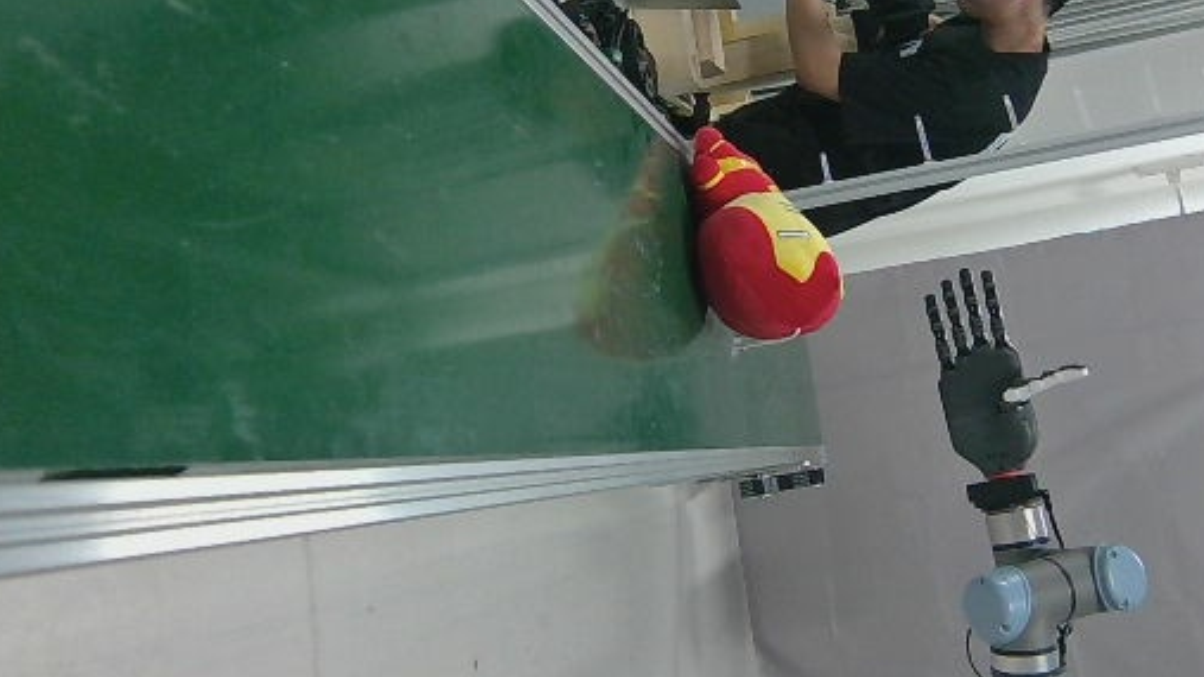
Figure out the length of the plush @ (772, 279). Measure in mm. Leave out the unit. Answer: 157
